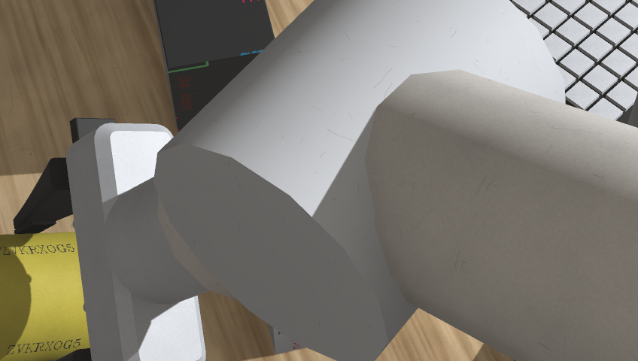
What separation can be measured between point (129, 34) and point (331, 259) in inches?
21.70

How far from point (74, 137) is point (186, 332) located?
0.10 m

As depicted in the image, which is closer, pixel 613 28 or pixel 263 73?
pixel 263 73

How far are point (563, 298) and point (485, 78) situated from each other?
0.274ft

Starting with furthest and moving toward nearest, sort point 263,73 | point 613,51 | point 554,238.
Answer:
point 613,51 > point 263,73 > point 554,238

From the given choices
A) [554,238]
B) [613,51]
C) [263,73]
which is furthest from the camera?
[613,51]

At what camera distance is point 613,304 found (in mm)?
280

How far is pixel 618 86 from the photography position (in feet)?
2.67

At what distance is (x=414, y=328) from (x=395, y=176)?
41.4 cm

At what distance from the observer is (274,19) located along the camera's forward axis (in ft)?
2.85

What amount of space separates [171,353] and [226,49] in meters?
0.28

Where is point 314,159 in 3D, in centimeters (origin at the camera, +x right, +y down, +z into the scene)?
(-0.1, -0.6, 33.8)

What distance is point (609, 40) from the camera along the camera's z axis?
83.6 centimetres

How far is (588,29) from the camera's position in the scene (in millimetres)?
840

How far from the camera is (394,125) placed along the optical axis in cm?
34.1

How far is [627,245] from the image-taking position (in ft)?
0.92

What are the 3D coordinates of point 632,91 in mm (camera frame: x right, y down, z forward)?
(200, -57, 811)

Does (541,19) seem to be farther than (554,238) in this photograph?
Yes

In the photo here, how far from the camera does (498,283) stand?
305mm

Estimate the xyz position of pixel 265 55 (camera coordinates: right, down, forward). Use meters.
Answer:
(-0.016, -0.037, 0.379)

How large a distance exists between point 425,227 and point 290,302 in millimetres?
73

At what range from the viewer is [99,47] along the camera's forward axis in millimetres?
858
